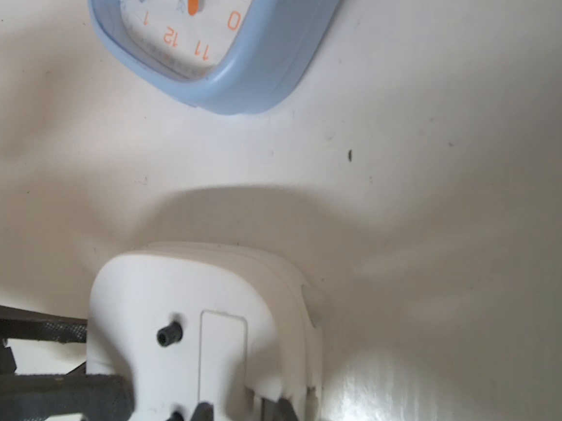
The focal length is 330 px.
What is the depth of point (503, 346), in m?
0.100
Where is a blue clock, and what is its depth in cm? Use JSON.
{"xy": [231, 49], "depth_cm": 9.8}
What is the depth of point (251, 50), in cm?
9.7
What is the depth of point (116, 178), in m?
0.169
